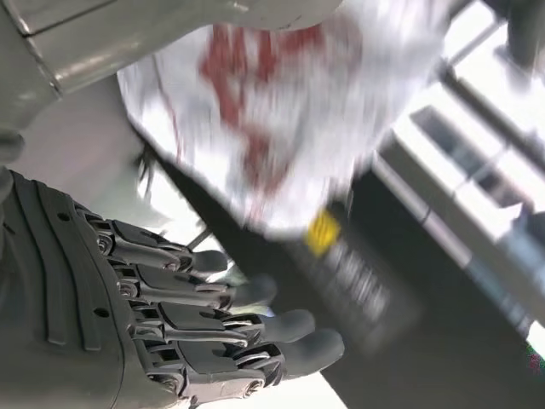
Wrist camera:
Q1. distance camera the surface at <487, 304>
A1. 27.8 cm

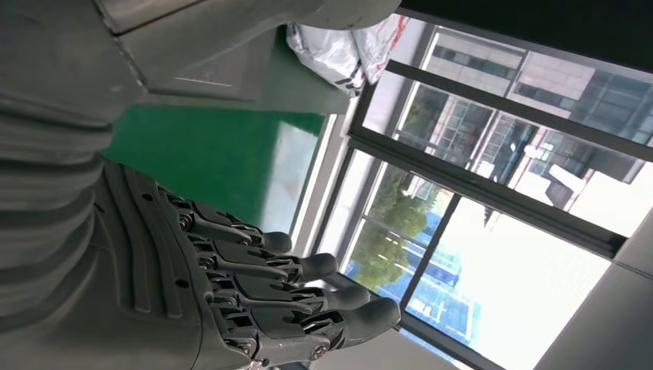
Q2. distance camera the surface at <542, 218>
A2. 261.2 cm

